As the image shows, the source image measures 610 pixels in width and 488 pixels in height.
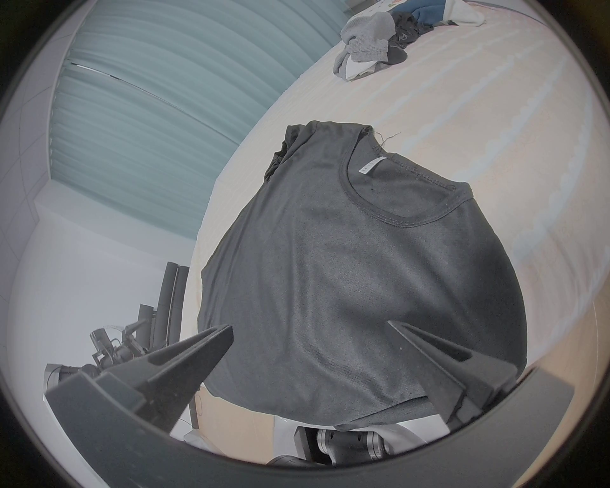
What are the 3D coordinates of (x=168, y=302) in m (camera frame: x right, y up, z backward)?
(-1.656, -0.708, -1.588)

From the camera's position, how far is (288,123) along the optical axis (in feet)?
1.507

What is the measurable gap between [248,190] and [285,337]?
42.2cm

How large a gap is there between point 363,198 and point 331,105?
30.6 cm

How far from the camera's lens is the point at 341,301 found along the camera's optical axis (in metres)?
0.151

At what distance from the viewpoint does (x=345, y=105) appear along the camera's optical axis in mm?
273

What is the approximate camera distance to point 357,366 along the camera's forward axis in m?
0.116

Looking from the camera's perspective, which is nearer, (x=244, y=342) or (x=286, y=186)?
(x=244, y=342)

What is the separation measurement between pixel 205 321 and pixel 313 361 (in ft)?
1.212

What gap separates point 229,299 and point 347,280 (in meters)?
0.267

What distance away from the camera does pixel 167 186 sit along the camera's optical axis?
152.5 centimetres

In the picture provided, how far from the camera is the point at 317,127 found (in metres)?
0.288

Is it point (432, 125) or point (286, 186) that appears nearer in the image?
point (432, 125)

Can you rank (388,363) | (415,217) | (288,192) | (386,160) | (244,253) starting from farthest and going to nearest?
1. (244,253)
2. (288,192)
3. (386,160)
4. (415,217)
5. (388,363)

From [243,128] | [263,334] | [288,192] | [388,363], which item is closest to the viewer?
[388,363]

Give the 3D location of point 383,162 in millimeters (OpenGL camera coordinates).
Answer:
(87, 91, -161)

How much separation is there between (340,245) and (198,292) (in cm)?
59.7

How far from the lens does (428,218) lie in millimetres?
118

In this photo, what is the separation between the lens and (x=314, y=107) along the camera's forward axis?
37.4 centimetres

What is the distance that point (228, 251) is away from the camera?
40.2cm

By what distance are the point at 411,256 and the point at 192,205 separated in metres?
2.371

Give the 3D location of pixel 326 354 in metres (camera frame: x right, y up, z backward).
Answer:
(0.021, -0.105, -0.139)
